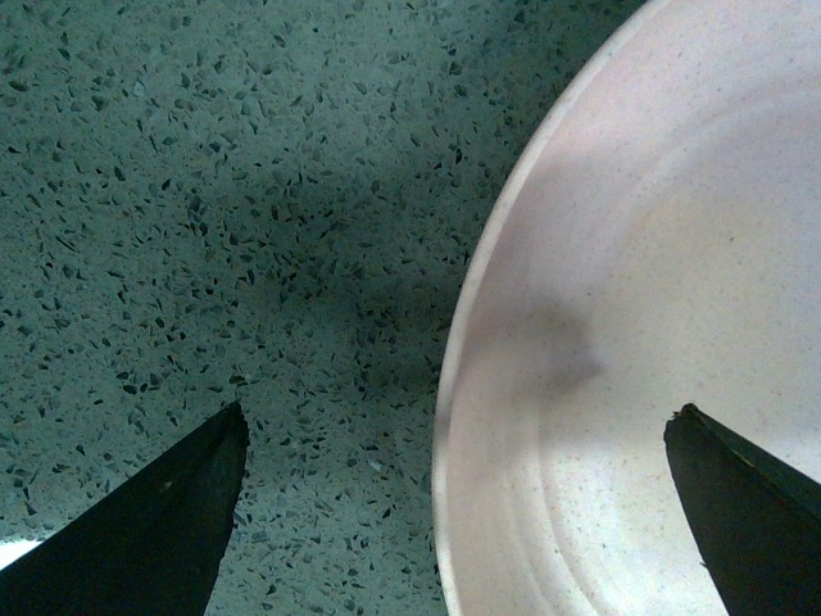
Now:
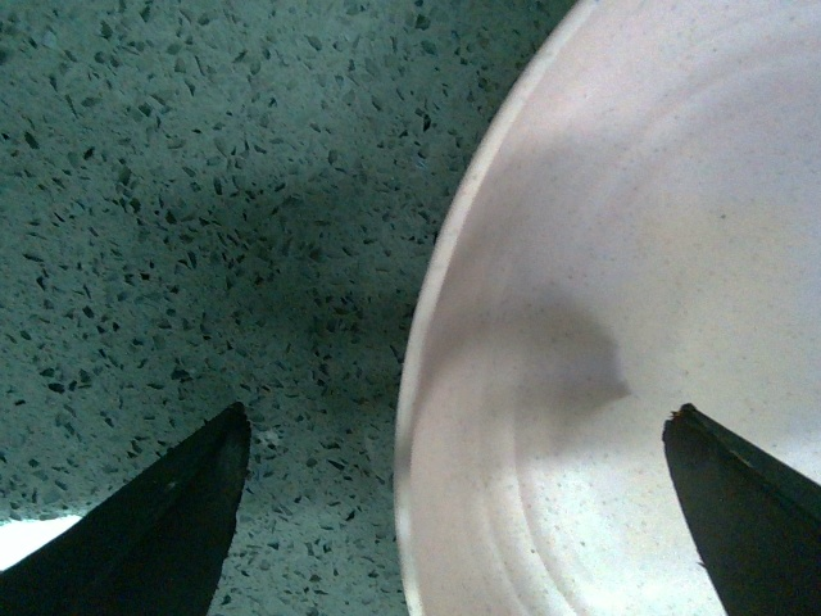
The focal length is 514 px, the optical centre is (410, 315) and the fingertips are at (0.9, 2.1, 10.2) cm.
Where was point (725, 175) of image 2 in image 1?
[732, 201]
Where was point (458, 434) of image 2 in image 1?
[488, 436]
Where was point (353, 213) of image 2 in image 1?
[392, 236]
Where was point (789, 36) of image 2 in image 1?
[789, 76]
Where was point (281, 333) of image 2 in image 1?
[327, 343]
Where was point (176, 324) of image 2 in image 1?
[235, 334]
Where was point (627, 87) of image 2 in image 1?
[639, 124]
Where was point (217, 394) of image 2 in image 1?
[269, 398]
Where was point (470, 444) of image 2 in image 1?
[498, 447]
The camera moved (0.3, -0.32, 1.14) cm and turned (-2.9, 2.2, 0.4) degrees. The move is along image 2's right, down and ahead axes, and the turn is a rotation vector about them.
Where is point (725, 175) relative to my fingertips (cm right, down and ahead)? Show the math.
In image 1: (732, 201)
Lens distortion: small
Without the rotation = (732, 201) rotated by (2.9, -2.2, -0.4) degrees = (708, 174)
Parallax in x = 708 - 725 = -17 px
Pixels from centre = 708 - 410 = 298 px
Depth = (focal length * move right - pixels from centre * move ahead) / parallax = (514 * 0.3 - 298 * 1.14) / (-17) = (154.2 - 339.72) / (-17) = -185.52 / (-17) = 10.9 cm
Right of the camera = (x - centre x) * depth / focal length = (725 - 410) * 10.9 / 514 = 6.7 cm
Down from the camera = (y - centre y) * depth / focal length = (175 - 315) * 10.9 / 514 = -3.0 cm
Offset = (right, down, depth) - fingertips = (6.7, -3.0, 10.9) - (0.9, 2.1, 10.2) = (5.8, -5.1, 0.7) cm
Between the fingers? no
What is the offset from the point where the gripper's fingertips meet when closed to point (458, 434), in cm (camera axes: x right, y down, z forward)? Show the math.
In image 1: (488, 436)
Lens distortion: small
Without the rotation = (488, 436) rotated by (2.9, -2.2, -0.4) degrees = (468, 408)
Parallax in y = 408 - 434 = -26 px
Pixels from centre = 408 - 315 = 93 px
Depth = (focal length * move down - pixels from centre * move ahead) / parallax = (514 * (-0.32) - 93 * 1.14) / (-26) = (-164.48 - 106.02) / (-26) = -270.5 / (-26) = 10.4 cm
Right of the camera = (x - centre x) * depth / focal length = (458 - 410) * 10.4 / 514 = 1.0 cm
Down from the camera = (y - centre y) * depth / focal length = (434 - 315) * 10.4 / 514 = 2.4 cm
Offset = (right, down, depth) - fingertips = (1.0, 2.4, 10.4) - (0.9, 2.1, 10.2) = (0.1, 0.3, 0.2) cm
Between the fingers? yes
